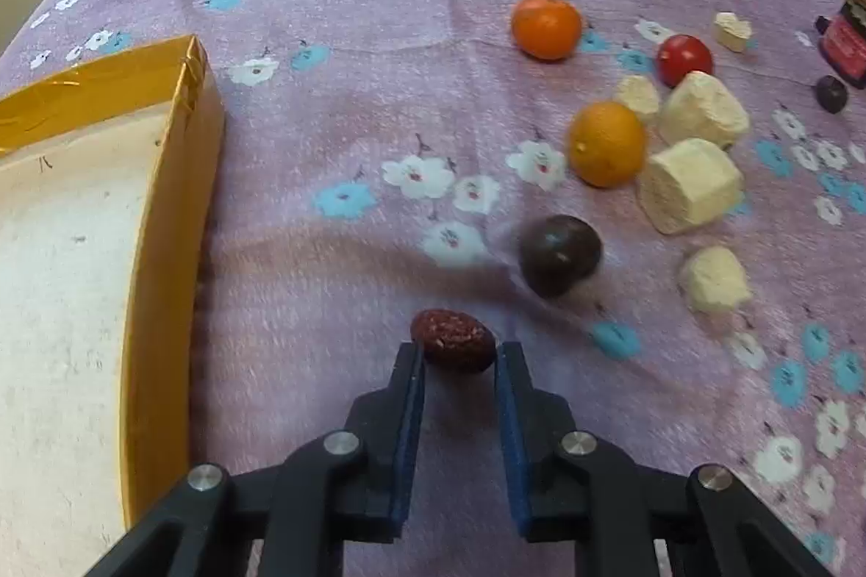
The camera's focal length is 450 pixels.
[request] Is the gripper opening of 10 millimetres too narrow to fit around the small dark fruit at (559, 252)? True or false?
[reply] True.
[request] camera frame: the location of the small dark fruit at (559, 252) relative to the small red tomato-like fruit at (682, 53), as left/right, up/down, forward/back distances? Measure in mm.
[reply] Left by 79 millimetres / down by 96 millimetres / back by 52 millimetres.
